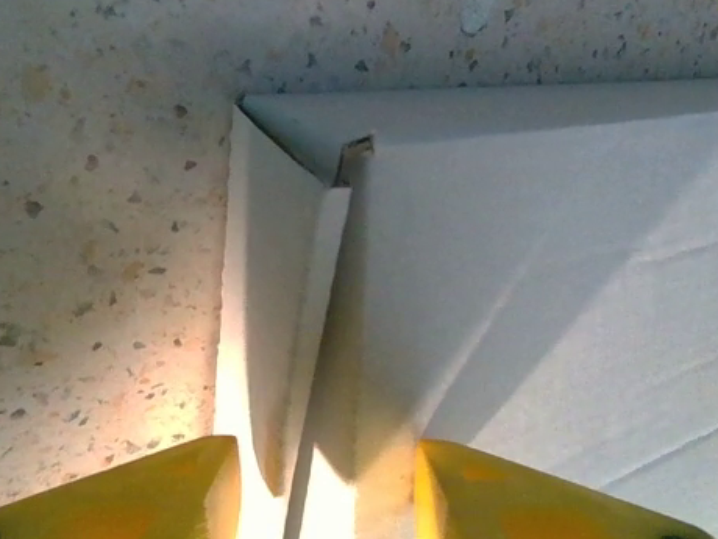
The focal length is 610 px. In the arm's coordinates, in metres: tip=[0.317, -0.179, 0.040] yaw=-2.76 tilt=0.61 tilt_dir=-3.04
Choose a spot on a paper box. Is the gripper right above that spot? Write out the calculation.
Paper box: at (572, 271)
Going straight down, the gripper lands at: (298, 435)
Error right in the image: about 0.054 m
Error up in the image: about 0.015 m
Image right, in the arm's axes = (cos(yaw), sin(yaw)) = (cos(-2.76), sin(-2.76)) = (-0.928, -0.372)
Image up, in the arm's axes = (-sin(yaw), cos(yaw)) = (0.372, -0.928)
Move = error right * image right + error up * image up = 0.054 * (-0.928, -0.372) + 0.015 * (0.372, -0.928) = (-0.045, -0.034) m
New position = tip + move = (0.317, -0.179) + (-0.045, -0.034) = (0.272, -0.213) m
Distance to move = sqrt((-0.045)^2 + (-0.034)^2) = 0.056 m
Lined up (within 0.02 m)? 0.056 >= 0.02, so no
